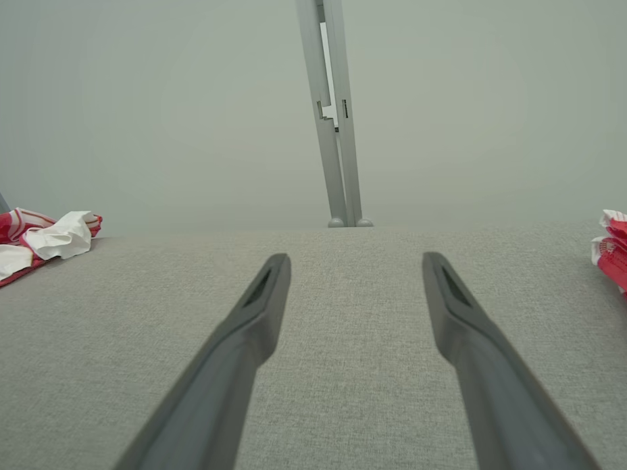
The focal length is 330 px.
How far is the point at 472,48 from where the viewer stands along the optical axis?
0.559 m

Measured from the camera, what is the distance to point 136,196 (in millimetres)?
897

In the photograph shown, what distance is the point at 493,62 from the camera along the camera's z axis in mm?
559

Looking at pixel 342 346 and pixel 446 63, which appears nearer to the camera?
pixel 342 346

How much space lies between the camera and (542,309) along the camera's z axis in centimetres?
26.0

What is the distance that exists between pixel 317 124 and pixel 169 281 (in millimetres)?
449

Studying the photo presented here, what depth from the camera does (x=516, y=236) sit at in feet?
1.226

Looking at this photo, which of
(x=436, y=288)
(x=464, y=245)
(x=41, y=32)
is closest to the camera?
(x=436, y=288)

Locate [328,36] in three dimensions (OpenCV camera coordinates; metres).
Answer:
(0.027, -0.368, 0.612)

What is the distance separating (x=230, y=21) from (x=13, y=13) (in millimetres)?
506

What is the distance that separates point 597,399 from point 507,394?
0.203m

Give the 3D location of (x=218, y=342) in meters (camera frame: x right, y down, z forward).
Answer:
(-0.021, 0.024, 0.078)

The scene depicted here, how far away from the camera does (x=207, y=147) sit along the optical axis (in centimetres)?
78.4

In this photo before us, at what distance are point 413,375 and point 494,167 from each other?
0.557 m

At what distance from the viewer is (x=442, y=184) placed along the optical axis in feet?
2.239

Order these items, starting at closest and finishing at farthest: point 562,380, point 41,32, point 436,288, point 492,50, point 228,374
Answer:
point 228,374, point 436,288, point 562,380, point 492,50, point 41,32

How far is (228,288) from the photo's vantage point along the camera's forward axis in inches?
14.23

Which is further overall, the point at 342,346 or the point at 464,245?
the point at 464,245

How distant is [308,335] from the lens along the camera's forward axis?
0.279 m

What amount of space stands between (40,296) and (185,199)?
47.2 centimetres

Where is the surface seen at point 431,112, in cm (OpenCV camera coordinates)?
(22.7, -23.6, 62.4)

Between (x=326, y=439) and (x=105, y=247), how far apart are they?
0.485 m

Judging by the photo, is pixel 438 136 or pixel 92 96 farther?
pixel 92 96
